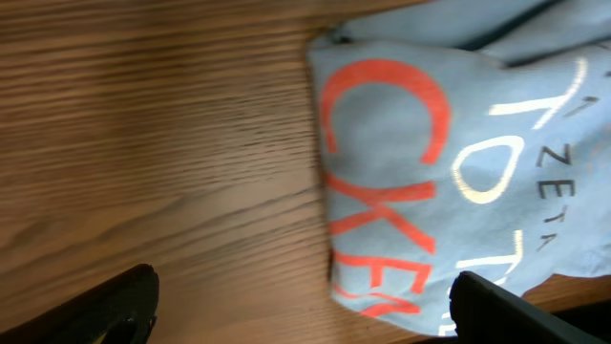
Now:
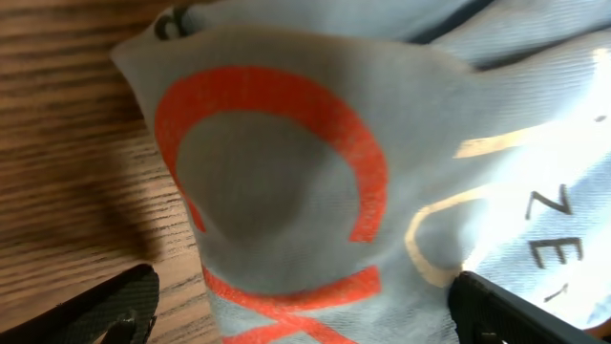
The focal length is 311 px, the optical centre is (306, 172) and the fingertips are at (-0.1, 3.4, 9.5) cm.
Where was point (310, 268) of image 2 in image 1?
[395, 175]
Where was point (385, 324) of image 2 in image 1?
[435, 218]
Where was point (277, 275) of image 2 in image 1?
[374, 177]
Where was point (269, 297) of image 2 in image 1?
[368, 191]
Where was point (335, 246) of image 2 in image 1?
[411, 164]
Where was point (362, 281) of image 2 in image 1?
[424, 188]
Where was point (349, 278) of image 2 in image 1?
[417, 185]
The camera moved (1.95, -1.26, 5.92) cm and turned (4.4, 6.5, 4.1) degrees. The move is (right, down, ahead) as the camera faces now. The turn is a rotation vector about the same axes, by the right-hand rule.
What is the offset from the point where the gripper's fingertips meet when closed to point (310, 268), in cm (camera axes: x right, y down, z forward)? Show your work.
Same point in image 1: (395, 175)
Lens distortion: small
Without the rotation = (395, 175) rotated by (-4.4, -6.5, -4.1) degrees = (359, 194)
Shift in y = 194 − 268 = -74 px
Pixels from centre = 194 − 172 = 22 px
Depth = (focal length × move down − pixels from centre × move ahead) ÷ shift = (311 × (-1.26) − 22 × 5.92) ÷ (-74) = (-391.86 − 130.24) ÷ (-74) = -522.1 ÷ (-74) = 7.1 cm
Right of the camera = (x − centre x) × depth ÷ focal length = (310 − 306) × 7.1 ÷ 311 = 0.1 cm
Down from the camera = (y − centre y) × depth ÷ focal length = (268 − 172) × 7.1 ÷ 311 = 2.2 cm
From the fingertips = (right, down, depth) − fingertips = (0.1, 2.2, 7.1) − (-0.1, 3.4, 9.5) = (0.2, -1.2, -2.4) cm
If I closed now, would that point be between the fingertips? no
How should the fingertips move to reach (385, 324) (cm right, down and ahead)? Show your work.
Same point in image 1: (435, 218)
Lens distortion: small
Without the rotation = (435, 218) rotated by (-4.4, -6.5, -4.1) degrees = (400, 232)
Shift in y = 232 − 324 = -92 px
Pixels from centre = 232 − 172 = 60 px
Depth = (focal length × move down − pixels from centre × move ahead) ÷ shift = (311 × (-1.26) − 60 × 5.92) ÷ (-92) = (-391.86 − 355.2) ÷ (-92) = -747.06 ÷ (-92) = 8.1 cm
Right of the camera = (x − centre x) × depth ÷ focal length = (385 − 306) × 8.1 ÷ 311 = 2.1 cm
Down from the camera = (y − centre y) × depth ÷ focal length = (324 − 172) × 8.1 ÷ 311 = 4.0 cm
From the fingertips = (right, down, depth) − fingertips = (2.1, 4.0, 8.1) − (-0.1, 3.4, 9.5) = (2.2, 0.6, -1.4) cm
If I closed now, would that point be between the fingertips? maybe
